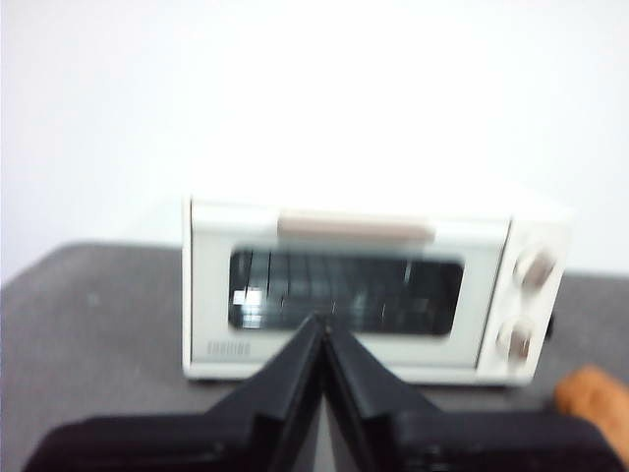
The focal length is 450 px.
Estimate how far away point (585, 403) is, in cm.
41.7
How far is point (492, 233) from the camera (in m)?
0.409
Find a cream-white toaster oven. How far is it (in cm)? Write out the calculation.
Position in the image: (446, 292)
Edge pixels: (183, 288), (556, 292)
Size in the image = √((556 − 183)² + (292 − 288)²) = 373 px
Actual size ≈ 35.2 cm
Depth = focal length × actual size ÷ size in the image = 450 × 35.2 ÷ 373 = 42.5 cm
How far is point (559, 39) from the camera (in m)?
0.721
